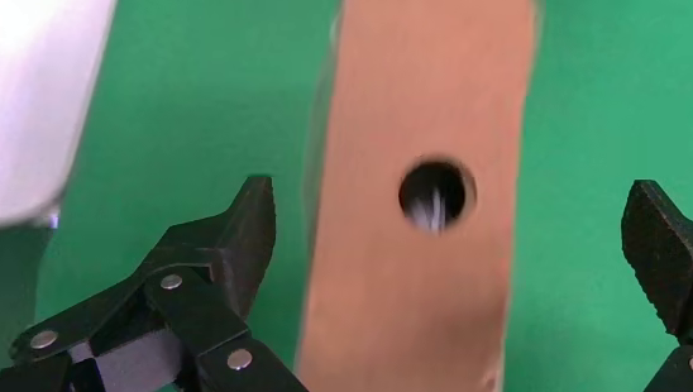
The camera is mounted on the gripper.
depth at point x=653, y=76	36.5 centimetres
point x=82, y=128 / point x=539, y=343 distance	34.9 centimetres
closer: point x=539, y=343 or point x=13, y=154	point x=539, y=343
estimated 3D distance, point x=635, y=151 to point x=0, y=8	46.9 centimetres
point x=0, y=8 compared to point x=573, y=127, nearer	point x=573, y=127
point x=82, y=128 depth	40.8 centimetres
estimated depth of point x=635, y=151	36.3 centimetres
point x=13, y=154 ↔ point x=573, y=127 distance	39.7 centimetres
